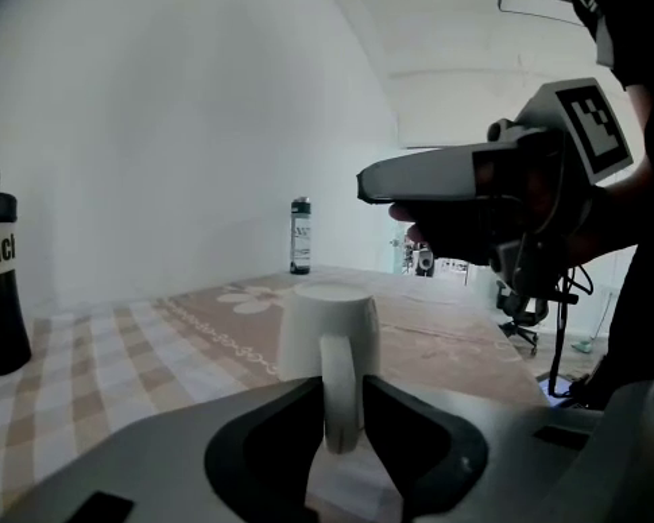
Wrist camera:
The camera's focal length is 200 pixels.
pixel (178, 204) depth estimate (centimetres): 40.3
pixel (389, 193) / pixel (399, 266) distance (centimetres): 228.0
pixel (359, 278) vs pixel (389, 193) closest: pixel (389, 193)
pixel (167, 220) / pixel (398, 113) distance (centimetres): 295.0
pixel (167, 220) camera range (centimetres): 38.6
